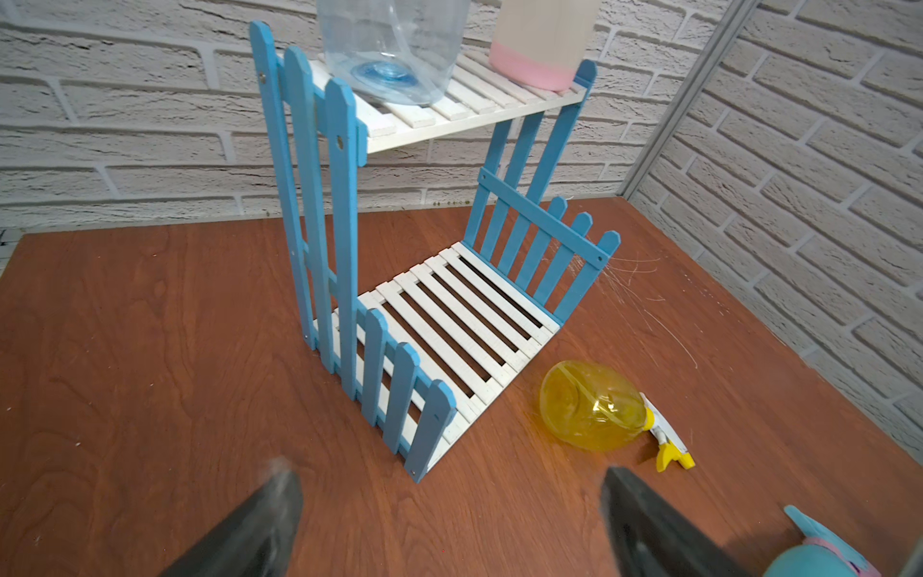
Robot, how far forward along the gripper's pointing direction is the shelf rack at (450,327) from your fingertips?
31.1 centimetres
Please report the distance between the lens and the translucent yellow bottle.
33.1 centimetres
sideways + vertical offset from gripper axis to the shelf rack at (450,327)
Left by 0.6 centimetres, down by 14.4 centimetres
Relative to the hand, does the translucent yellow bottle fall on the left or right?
Right
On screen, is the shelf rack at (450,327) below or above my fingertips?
Above
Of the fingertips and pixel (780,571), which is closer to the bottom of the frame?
Pixel (780,571)
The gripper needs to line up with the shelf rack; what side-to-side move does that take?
Left by 0.6 centimetres
